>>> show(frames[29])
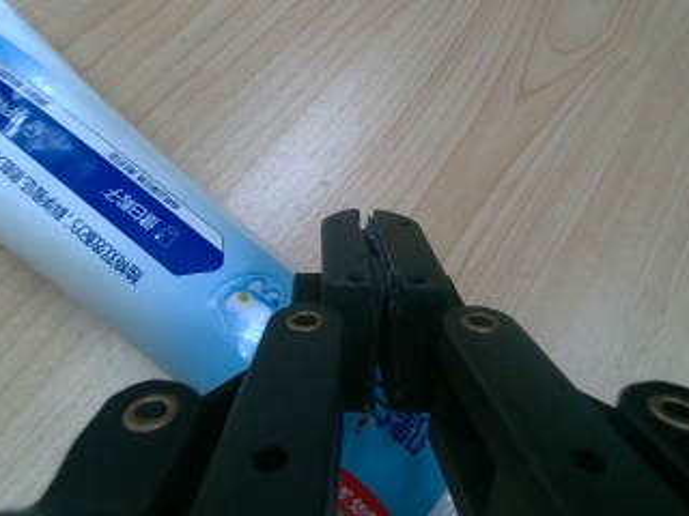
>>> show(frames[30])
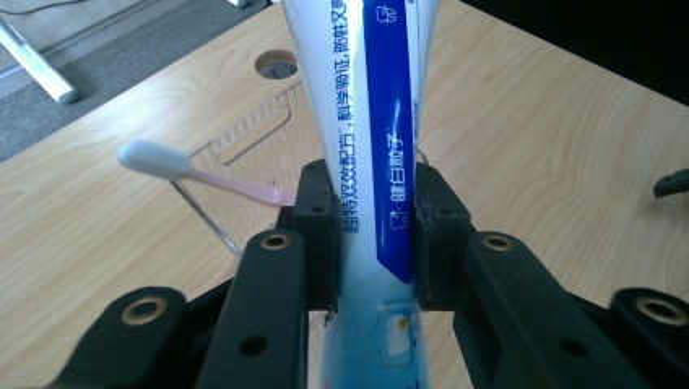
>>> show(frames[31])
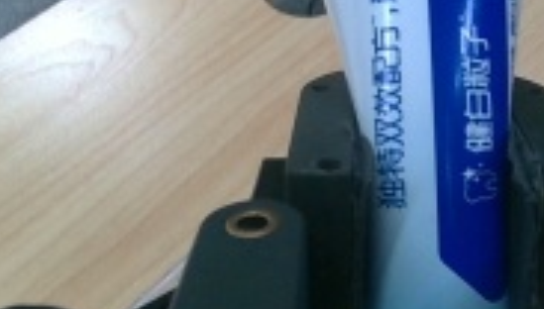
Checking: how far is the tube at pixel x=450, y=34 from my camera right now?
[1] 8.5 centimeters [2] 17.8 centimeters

1

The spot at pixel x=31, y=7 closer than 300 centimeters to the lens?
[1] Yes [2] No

1

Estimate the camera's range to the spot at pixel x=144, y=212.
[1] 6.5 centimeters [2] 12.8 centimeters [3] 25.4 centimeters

3

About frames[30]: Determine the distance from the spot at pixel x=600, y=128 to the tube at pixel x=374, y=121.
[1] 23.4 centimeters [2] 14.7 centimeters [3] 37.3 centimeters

3

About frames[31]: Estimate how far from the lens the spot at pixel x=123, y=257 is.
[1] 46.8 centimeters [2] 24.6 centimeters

2

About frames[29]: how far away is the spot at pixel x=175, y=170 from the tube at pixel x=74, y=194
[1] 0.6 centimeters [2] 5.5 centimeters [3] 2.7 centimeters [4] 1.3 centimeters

3

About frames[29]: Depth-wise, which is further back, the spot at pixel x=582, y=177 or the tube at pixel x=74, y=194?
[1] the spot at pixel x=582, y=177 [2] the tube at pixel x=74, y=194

1

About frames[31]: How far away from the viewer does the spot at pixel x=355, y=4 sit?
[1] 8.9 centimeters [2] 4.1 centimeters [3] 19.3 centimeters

1

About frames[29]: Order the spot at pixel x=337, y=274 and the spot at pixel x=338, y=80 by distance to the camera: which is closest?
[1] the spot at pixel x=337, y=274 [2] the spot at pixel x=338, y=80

1

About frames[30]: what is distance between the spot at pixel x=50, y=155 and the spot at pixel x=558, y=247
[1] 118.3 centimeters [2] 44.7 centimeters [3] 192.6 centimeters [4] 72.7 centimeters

2

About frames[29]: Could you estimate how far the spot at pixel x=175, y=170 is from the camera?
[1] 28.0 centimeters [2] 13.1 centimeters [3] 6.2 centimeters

2

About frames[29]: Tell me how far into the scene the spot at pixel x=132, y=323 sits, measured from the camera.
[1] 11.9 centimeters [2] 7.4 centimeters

1

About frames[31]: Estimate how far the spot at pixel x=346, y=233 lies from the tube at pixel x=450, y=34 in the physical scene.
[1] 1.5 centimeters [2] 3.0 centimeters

2

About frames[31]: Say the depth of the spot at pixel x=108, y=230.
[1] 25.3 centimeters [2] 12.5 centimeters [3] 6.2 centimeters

1

